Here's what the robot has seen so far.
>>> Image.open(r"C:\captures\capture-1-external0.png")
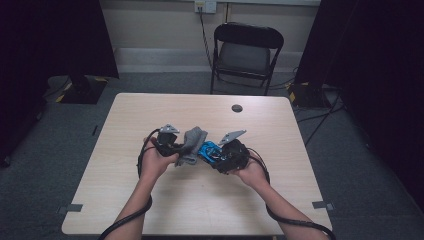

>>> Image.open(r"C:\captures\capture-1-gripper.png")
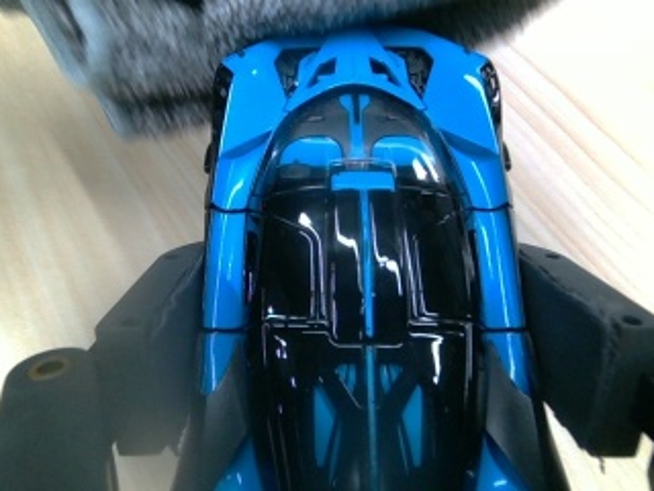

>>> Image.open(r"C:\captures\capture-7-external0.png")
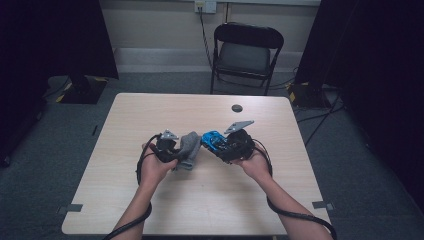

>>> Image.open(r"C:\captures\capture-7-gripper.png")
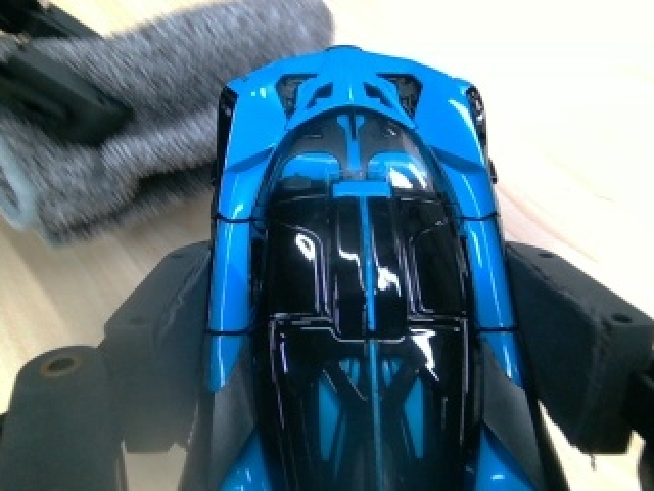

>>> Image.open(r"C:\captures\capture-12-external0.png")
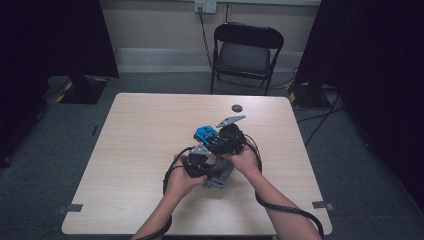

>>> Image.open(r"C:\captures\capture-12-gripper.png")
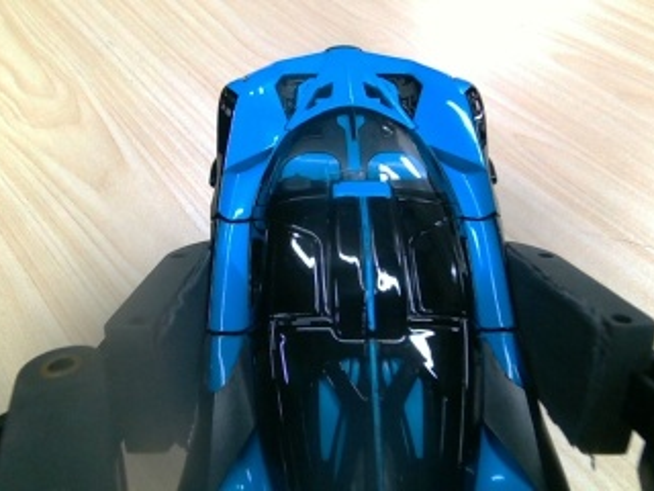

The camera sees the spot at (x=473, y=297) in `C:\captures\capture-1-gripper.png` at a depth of eight centimetres.
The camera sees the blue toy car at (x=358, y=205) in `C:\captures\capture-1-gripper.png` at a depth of eight centimetres.
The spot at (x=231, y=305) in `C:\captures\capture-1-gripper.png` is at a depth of eight centimetres.
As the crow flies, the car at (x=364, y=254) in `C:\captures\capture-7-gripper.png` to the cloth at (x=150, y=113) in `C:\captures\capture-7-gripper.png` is eleven centimetres.
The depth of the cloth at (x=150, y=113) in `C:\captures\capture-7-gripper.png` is fifteen centimetres.
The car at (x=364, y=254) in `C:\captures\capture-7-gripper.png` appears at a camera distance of eight centimetres.
